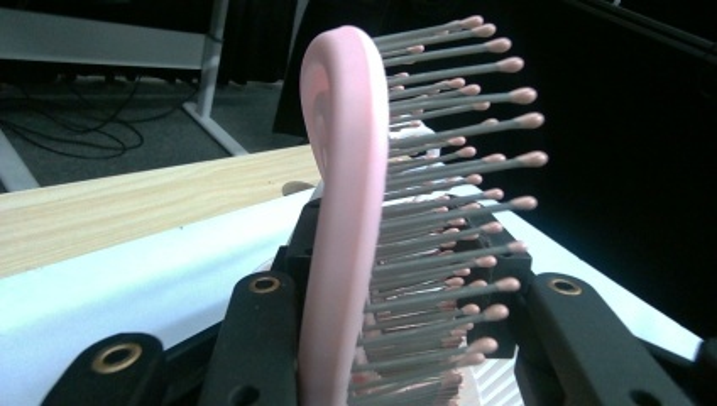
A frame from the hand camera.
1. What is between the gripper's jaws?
A pink hairbrush.
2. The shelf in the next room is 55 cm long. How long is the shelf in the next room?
The shelf in the next room is 55 cm long.
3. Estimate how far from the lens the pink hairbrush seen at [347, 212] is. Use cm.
The pink hairbrush seen at [347, 212] sits about 5.5 cm away.
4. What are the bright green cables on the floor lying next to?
The cables are black, not green; they lie near a table or stand leg.
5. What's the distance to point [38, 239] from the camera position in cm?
The camera is 24.5 cm from point [38, 239].
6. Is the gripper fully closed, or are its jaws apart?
The gripper is partly open, with its jaws apart.
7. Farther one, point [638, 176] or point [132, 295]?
Point [638, 176] is deeper.
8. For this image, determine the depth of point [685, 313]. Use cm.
It's roughly 106.8 cm from the lens.
